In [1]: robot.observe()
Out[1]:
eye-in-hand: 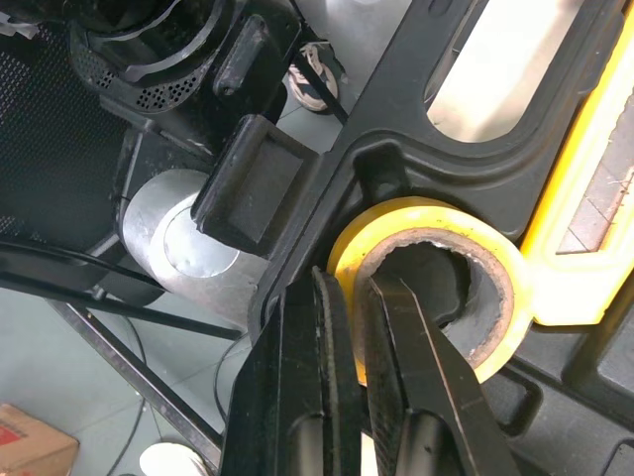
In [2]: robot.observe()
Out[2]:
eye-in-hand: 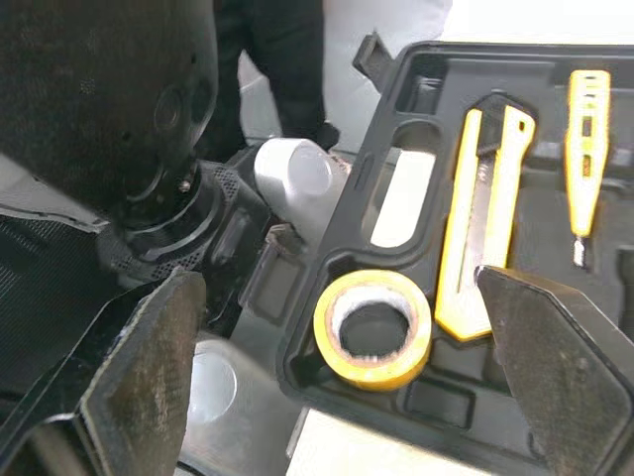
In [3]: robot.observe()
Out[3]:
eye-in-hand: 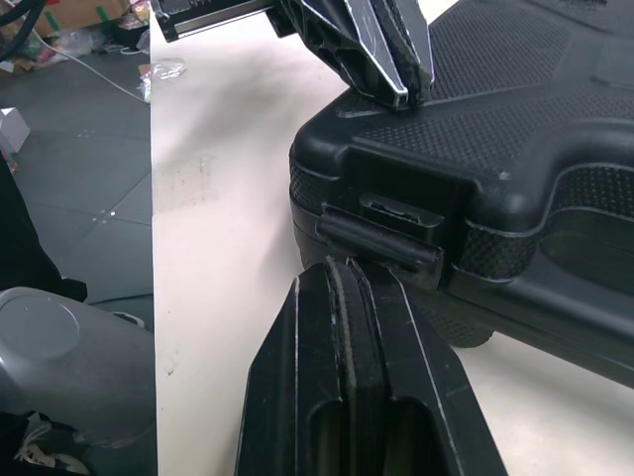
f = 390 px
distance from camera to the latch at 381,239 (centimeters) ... 9
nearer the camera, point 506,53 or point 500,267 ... point 500,267
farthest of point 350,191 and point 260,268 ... point 260,268
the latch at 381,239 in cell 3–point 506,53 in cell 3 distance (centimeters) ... 8
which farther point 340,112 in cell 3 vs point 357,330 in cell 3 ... point 340,112 in cell 3
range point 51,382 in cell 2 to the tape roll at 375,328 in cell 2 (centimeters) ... 13
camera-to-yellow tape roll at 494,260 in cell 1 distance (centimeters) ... 9
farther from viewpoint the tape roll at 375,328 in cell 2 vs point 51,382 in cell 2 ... tape roll at 375,328 in cell 2
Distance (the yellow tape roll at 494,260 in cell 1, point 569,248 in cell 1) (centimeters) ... 3
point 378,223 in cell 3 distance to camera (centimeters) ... 9
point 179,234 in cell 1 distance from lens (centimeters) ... 26
